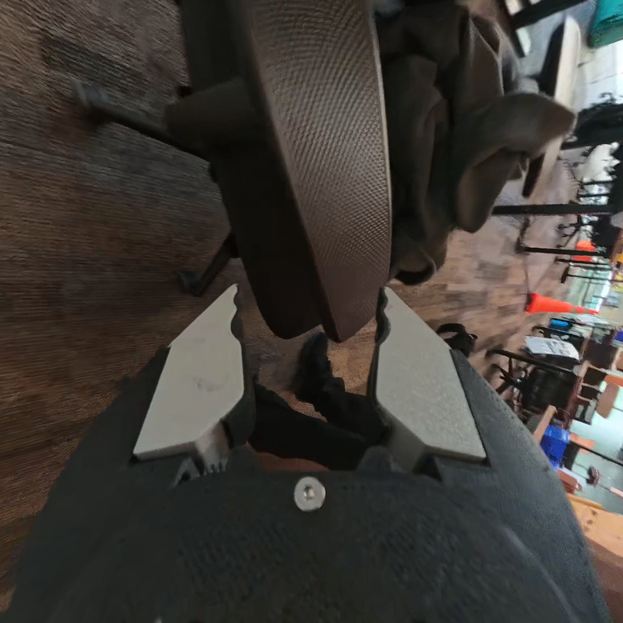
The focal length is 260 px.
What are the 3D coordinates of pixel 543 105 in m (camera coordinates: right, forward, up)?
(0.251, 0.283, 0.223)

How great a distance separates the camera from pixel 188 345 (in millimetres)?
91

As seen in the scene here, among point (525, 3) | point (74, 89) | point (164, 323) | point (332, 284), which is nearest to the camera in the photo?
point (332, 284)

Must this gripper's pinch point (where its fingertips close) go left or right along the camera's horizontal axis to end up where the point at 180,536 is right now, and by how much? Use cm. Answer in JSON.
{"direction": "left", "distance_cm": 2.2}

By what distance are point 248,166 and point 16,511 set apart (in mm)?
947

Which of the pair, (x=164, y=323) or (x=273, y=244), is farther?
(x=164, y=323)

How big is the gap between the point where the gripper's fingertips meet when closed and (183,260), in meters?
0.67

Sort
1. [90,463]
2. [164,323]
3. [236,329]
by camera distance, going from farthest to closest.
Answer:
[164,323] → [236,329] → [90,463]

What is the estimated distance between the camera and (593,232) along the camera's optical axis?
251.3 cm

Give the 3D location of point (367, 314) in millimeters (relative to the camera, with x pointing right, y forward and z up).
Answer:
(60, 280, -4)

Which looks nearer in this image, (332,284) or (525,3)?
(332,284)

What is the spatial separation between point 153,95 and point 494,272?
2.84 meters

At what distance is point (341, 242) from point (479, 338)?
3.02m

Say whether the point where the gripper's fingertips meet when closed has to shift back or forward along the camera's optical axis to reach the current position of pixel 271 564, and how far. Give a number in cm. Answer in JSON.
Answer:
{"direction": "back", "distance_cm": 11.1}

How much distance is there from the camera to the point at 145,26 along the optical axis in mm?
547

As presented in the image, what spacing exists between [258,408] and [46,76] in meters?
0.82

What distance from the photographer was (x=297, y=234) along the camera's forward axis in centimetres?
20.4

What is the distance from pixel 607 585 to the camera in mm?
292

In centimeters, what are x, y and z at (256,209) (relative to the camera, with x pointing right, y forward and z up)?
(-5.1, 24.2, 9.4)

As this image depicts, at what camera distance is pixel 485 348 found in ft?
9.72

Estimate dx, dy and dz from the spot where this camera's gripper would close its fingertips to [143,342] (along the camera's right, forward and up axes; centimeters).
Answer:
(-44.7, 54.2, -9.7)

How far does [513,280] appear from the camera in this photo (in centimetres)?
302.0

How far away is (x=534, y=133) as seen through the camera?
30.2 centimetres

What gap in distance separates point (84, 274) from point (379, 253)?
663 mm

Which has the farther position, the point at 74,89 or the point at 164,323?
the point at 164,323

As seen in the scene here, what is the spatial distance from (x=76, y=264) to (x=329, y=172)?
64.8cm

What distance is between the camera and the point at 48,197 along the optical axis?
0.52 meters
